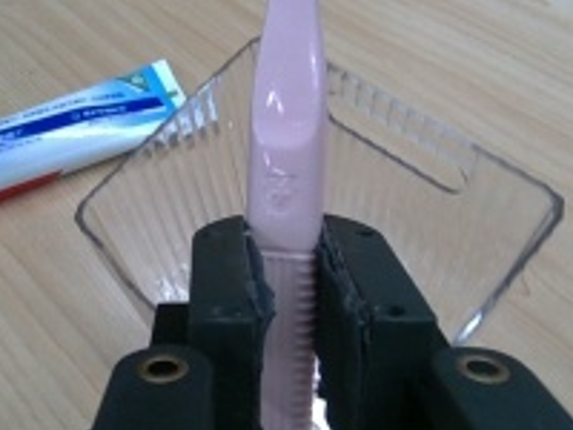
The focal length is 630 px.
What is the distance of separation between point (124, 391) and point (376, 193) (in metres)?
0.17

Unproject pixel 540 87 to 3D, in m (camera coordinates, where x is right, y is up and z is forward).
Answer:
(0.135, 0.068, 0.350)

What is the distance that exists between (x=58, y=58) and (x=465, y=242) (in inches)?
11.38

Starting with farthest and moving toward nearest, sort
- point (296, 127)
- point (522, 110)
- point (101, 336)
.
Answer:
point (522, 110)
point (101, 336)
point (296, 127)

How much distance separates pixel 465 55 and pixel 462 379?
32.5cm

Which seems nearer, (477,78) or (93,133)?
(93,133)

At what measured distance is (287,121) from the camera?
0.10 m

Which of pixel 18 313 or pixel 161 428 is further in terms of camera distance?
pixel 18 313

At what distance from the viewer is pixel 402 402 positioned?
7.8 centimetres

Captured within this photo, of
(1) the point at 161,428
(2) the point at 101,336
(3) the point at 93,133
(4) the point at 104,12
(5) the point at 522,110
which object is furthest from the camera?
(4) the point at 104,12

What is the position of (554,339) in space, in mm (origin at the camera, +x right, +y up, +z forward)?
(111, -52, 269)

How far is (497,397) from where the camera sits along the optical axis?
67 millimetres

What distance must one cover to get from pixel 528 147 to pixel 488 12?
0.342 feet

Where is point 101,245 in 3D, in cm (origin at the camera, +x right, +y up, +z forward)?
(-5.5, -0.9, 18.0)

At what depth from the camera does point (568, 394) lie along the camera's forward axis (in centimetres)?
25.5

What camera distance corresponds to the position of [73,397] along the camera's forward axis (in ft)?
0.85

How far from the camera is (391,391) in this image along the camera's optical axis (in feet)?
0.25

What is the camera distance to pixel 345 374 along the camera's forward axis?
0.08m

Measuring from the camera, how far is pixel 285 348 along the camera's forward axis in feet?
0.33

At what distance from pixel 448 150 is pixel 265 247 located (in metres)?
0.10

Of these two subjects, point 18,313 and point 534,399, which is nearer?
point 534,399

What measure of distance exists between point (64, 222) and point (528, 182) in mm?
228

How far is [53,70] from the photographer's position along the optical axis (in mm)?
377
